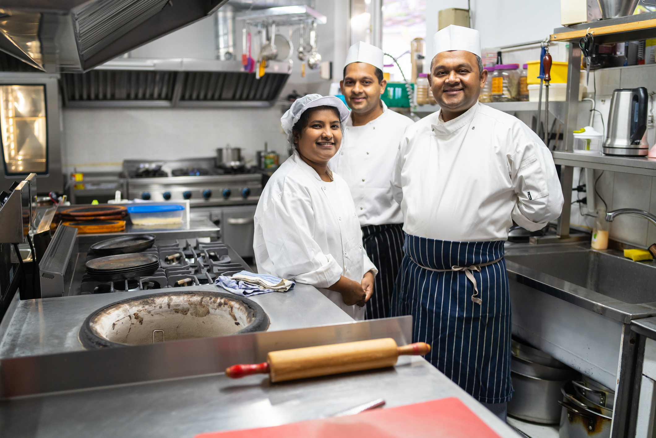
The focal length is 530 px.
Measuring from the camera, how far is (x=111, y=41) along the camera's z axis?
182 cm

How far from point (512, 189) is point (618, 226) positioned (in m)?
0.90

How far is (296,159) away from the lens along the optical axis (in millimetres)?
1940

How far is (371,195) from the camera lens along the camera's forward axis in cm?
251

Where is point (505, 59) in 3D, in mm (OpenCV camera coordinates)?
(1036, -932, 3092)

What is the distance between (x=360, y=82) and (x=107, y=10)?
136cm

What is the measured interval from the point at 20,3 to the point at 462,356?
1782 millimetres

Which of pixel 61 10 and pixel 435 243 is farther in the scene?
pixel 435 243

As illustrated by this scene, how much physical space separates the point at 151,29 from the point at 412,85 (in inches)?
88.7

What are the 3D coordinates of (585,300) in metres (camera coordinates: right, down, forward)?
(0.92, 0.29, 1.89)

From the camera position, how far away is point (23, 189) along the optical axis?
1603 millimetres

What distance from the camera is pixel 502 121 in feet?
6.57

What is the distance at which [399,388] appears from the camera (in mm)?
1028

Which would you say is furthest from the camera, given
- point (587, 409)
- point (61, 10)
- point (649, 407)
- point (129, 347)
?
point (587, 409)

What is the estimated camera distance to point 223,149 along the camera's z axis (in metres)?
5.53

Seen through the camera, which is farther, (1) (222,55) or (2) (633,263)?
(1) (222,55)

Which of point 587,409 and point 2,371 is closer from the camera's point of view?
point 2,371

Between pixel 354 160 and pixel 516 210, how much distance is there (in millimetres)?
820

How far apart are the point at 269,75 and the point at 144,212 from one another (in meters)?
2.82

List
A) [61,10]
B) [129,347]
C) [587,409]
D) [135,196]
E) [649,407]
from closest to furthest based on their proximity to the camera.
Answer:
[61,10]
[129,347]
[649,407]
[587,409]
[135,196]

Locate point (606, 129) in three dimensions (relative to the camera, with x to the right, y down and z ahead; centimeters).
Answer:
(119, -38, 226)

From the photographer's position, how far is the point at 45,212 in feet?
9.25

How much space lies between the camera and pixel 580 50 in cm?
243
